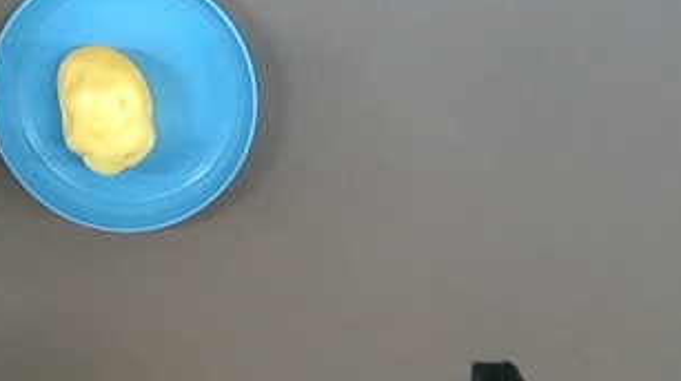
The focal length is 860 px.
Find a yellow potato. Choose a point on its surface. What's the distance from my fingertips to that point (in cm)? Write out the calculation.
Where the fingertips would meet: pixel (219, 379), depth ≈ 16.4 cm
Yellow potato: pixel (105, 98), depth ≈ 58.9 cm
Forward = object depth - fingertip depth = 58.9 - 16.4 = 42.5 cm
Right of the fingertips ≈ -10.6 cm
Down from the fingertips ≈ -3.9 cm
Straight-line distance = sqrt(forward^2 + right^2 + down^2) = sqrt(42.5^2 + (-10.6)^2 + (-3.9)^2) = 44.0 cm
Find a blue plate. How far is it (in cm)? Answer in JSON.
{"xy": [140, 9], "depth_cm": 62.5}
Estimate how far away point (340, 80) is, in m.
0.635
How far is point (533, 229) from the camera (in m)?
0.646
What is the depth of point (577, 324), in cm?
65.7
